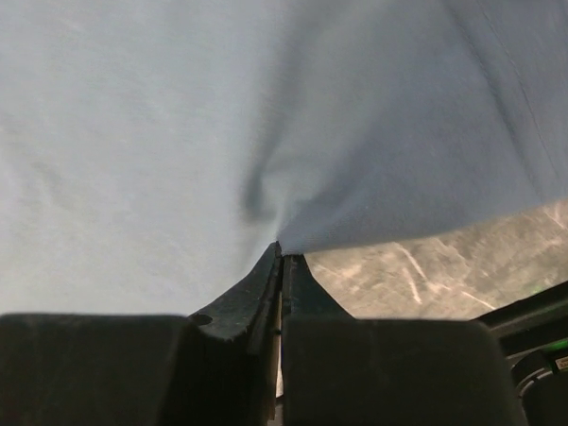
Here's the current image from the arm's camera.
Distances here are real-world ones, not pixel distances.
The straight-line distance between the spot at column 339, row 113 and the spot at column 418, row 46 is 1.2 inches.
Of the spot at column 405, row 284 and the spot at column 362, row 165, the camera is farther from the spot at column 405, row 284.
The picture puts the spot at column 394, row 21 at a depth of 4.0 inches.
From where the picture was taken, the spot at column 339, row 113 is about 4.8 inches away.
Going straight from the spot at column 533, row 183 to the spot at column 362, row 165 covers 2.3 inches.
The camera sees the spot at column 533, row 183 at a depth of 4.8 inches.
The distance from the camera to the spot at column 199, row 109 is 5.1 inches.
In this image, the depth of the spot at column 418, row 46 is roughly 4.1 inches.
